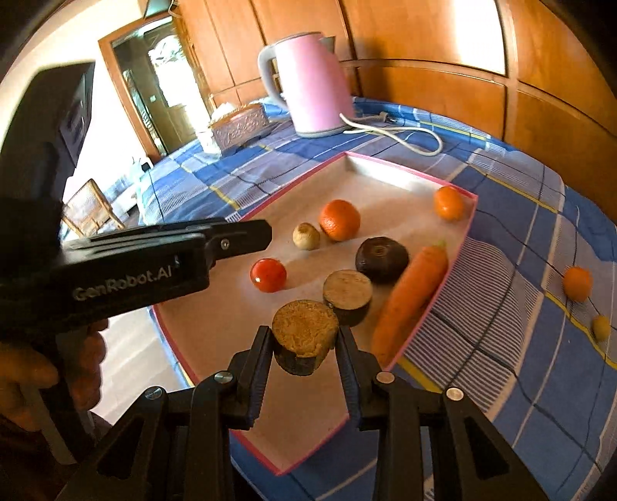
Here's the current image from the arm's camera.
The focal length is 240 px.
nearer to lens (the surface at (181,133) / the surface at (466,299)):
surface at (466,299)
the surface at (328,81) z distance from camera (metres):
0.361
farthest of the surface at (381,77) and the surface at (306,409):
surface at (381,77)
